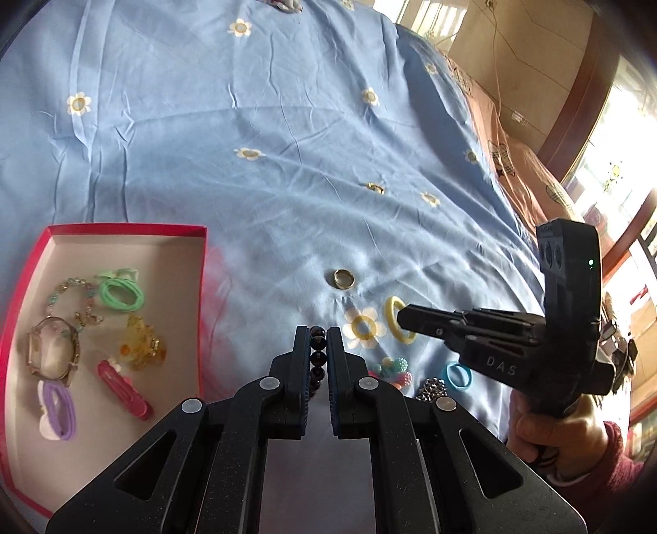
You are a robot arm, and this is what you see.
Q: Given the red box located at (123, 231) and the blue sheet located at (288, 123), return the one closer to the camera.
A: The red box.
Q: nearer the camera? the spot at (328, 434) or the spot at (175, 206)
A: The spot at (328, 434).
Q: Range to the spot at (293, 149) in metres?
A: 0.395 m.
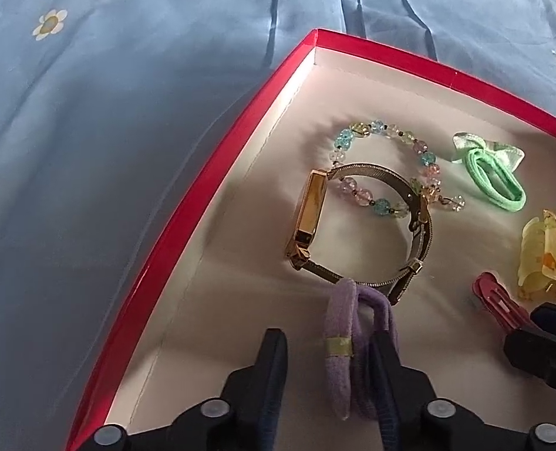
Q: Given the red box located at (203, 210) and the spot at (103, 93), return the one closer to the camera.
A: The red box located at (203, 210).
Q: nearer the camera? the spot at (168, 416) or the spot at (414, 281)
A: The spot at (168, 416).
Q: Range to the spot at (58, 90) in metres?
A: 0.241 m.
